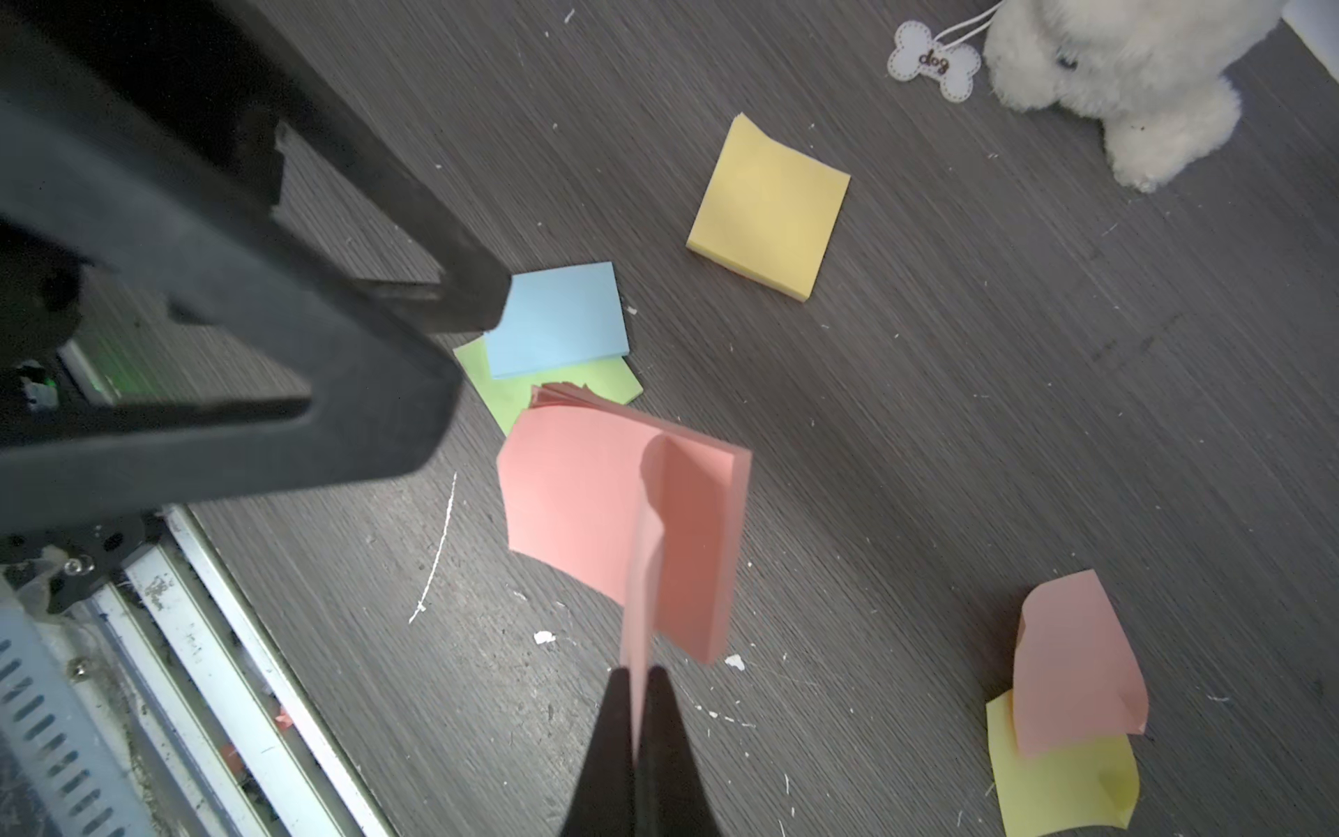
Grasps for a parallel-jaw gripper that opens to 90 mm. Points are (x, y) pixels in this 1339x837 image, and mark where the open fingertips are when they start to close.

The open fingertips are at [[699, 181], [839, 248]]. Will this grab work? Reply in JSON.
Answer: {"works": true}

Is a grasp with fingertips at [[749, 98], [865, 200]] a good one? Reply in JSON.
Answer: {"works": false, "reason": "slips"}

